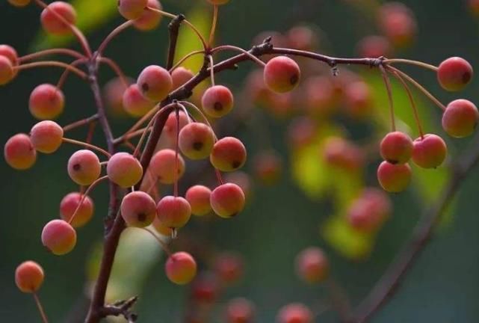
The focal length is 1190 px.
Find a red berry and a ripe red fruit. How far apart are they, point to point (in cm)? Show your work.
Red berry: at (19, 152), depth ≈ 36.7 cm
Ripe red fruit: at (282, 74), depth ≈ 33.3 cm
Gap across the image ≈ 8.2 cm
Depth gap = 36.7 - 33.3 = 3.4 cm
Straight-line distance = √(gap across the image² + depth gap²) = √(8.2² + 3.4²) = 8.9 cm
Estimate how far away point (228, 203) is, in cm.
34.2
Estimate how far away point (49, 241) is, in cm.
35.0
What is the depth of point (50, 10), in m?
0.407
